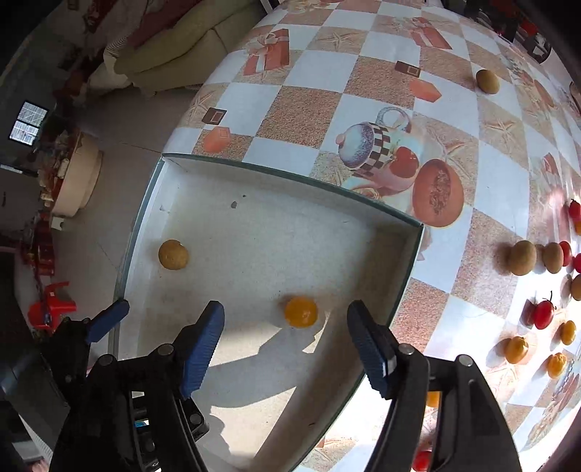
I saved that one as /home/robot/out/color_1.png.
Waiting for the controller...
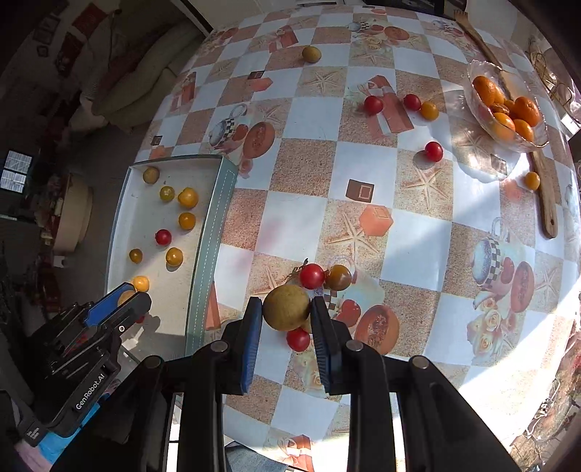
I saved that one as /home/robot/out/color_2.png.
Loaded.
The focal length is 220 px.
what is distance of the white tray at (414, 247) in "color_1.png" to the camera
Approximately 103 millimetres
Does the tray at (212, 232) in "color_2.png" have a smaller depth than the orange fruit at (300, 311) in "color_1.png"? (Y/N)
N
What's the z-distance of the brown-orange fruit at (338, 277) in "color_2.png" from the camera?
Approximately 181 millimetres
